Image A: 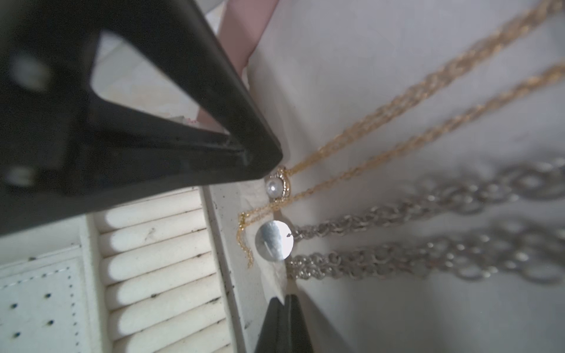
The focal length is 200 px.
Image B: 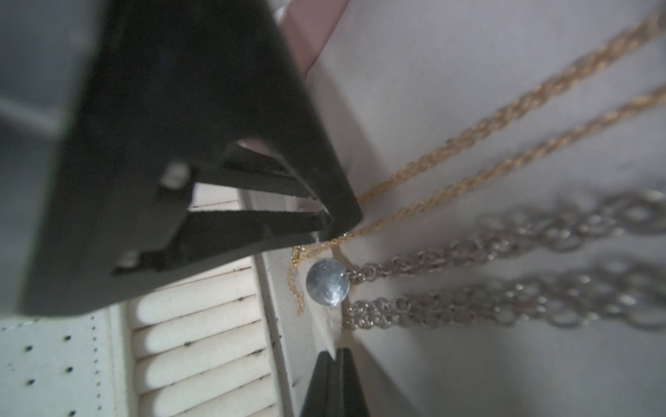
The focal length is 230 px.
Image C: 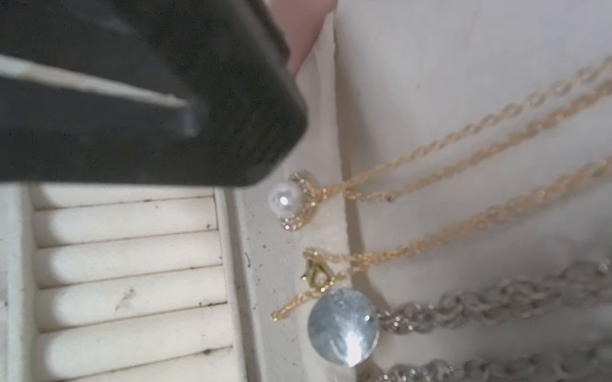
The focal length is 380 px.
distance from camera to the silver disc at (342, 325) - 95 millimetres
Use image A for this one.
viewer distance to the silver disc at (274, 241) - 94 millimetres
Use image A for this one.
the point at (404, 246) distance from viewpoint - 63 millimetres
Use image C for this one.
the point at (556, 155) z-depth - 67 millimetres
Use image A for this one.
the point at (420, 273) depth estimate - 61 millimetres
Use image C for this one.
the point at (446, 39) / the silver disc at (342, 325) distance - 68 millimetres
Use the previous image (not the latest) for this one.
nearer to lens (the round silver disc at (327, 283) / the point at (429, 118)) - the point at (429, 118)
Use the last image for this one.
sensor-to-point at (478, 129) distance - 79 millimetres
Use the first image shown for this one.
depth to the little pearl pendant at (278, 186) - 97 millimetres
